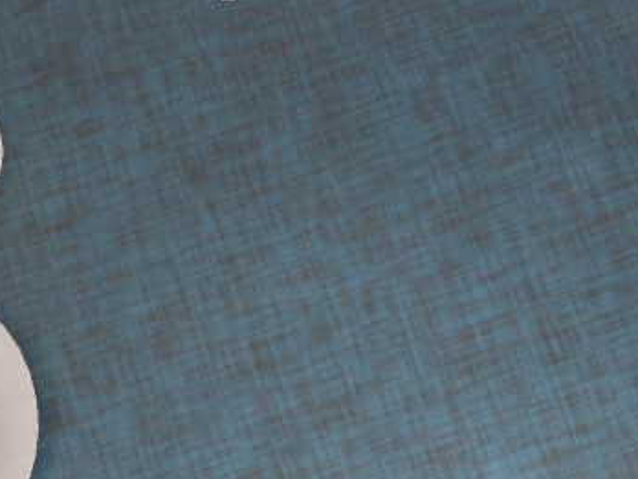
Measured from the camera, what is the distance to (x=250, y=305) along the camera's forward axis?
0.884m

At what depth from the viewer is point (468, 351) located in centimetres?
87.1

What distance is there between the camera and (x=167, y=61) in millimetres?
921

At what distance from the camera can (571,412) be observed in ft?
2.821

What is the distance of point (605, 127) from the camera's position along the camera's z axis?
0.896 m

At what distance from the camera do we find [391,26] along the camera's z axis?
3.011ft

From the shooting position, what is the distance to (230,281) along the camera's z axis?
2.913ft

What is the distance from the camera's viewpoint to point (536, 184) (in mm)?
891
